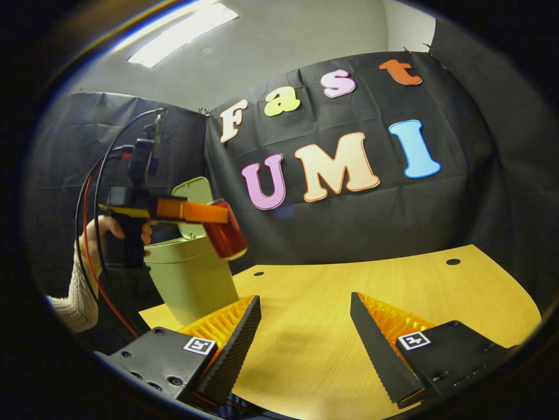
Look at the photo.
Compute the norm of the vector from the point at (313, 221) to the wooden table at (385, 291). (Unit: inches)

From the point at (313, 221) to the wooden table at (385, 291) it is 19.9 in.

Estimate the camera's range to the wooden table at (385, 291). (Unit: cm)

Seen from the camera, the wooden table at (385, 291) lies at a depth of 40.0 cm.

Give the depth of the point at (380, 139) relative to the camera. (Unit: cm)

The z-distance from the camera to the point at (380, 139) is 67.9 cm.

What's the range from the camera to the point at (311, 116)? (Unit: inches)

The point at (311, 116) lies at roughly 33.9 in from the camera.

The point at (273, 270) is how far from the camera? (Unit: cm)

The point at (273, 270) lies at roughly 86.9 cm from the camera.

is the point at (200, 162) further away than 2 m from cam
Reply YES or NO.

NO.

